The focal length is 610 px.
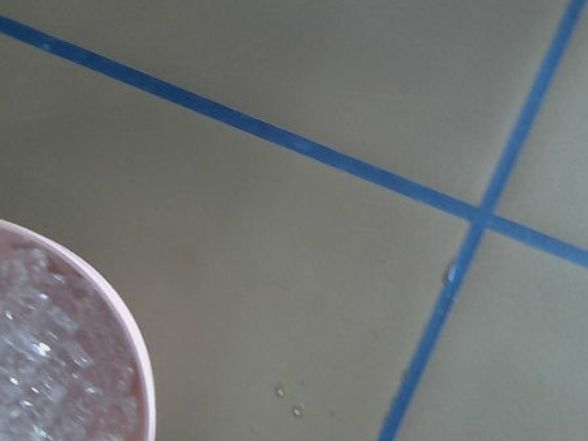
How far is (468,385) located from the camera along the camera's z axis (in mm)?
381

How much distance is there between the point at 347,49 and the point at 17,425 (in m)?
0.286

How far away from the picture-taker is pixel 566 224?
0.379m

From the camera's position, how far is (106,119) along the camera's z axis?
0.369 meters

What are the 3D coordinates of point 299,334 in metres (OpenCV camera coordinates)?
(0.003, 0.071, 0.376)

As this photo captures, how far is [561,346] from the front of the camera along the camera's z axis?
0.382m

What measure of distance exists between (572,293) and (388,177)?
13.7 centimetres

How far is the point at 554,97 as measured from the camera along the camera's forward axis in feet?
1.236

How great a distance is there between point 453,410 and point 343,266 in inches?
4.53

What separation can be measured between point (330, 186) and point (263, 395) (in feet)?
0.451

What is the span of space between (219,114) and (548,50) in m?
0.205

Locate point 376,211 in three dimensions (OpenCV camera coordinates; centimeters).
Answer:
(5.1, -0.6, 37.6)

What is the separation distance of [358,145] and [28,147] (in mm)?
201

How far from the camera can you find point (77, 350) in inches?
13.10

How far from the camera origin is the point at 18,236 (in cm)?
28.5

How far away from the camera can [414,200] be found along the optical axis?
0.376m

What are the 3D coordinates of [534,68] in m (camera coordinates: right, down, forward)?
(0.148, -0.093, 0.376)

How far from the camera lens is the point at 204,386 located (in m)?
0.375
